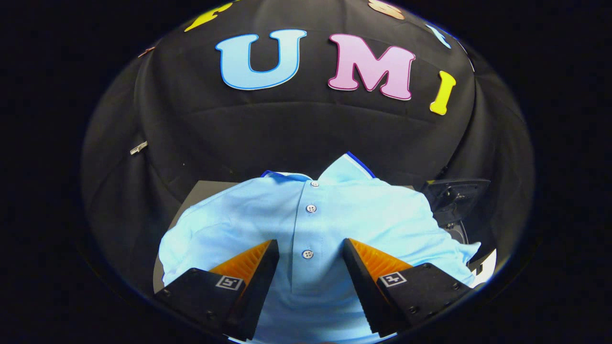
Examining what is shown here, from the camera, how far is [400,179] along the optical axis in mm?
812

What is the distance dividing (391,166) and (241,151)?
0.759 m

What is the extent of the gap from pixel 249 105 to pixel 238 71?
18.0 centimetres

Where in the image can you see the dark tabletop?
(201, 191)

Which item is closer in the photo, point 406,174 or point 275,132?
point 275,132

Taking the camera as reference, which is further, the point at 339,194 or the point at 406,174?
the point at 406,174

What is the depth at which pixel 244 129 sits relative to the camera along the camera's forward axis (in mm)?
572

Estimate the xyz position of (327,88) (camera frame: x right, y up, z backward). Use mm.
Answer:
(62, 365, -484)

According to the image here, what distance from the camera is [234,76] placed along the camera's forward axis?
40.8cm

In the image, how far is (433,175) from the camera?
811 millimetres

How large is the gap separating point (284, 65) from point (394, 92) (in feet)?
1.493

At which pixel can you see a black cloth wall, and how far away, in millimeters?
[287, 129], 591 millimeters

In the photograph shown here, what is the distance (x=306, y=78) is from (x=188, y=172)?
2.731 feet

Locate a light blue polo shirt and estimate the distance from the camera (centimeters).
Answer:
(344, 215), 16.7 centimeters

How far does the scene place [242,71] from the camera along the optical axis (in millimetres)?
403

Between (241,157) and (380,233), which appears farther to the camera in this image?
(241,157)

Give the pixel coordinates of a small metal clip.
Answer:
(138, 147)

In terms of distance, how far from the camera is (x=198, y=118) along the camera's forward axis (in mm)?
500

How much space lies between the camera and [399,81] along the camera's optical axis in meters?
0.444

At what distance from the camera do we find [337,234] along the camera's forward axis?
0.481 feet

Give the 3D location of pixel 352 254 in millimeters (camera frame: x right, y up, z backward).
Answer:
(35, -78, -110)
